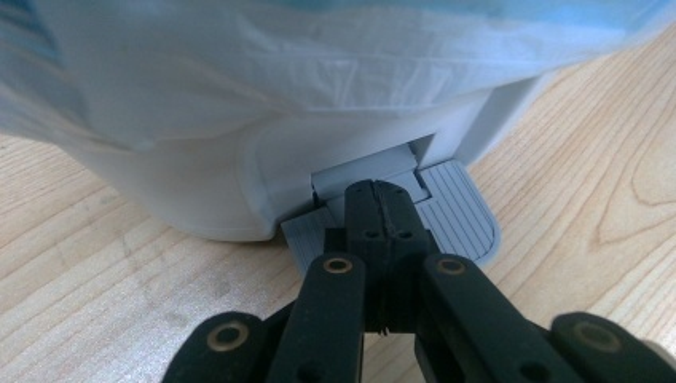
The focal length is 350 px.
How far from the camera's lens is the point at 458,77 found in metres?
0.04

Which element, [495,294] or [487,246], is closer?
[495,294]

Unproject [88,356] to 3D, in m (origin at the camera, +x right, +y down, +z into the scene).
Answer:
(-0.075, 0.050, 0.103)

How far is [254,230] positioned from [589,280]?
0.371 ft

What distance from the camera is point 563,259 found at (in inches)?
4.73

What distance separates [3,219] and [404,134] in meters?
0.14

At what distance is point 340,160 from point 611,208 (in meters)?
0.11

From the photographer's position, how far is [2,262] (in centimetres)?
11.6

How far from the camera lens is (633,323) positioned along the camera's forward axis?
112 millimetres

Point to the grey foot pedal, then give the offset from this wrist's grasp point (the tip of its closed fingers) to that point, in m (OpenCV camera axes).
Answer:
(458,217), offset (0.024, 0.000, -0.017)

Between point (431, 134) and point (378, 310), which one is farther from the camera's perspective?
point (431, 134)

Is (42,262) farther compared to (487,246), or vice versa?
(42,262)

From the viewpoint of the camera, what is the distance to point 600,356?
50 millimetres

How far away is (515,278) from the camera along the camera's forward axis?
0.383ft

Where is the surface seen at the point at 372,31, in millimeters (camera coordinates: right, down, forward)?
(4, -17, 37)

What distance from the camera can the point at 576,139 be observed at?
0.14 meters

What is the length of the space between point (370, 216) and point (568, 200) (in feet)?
0.30

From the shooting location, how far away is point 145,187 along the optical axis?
0.08 metres
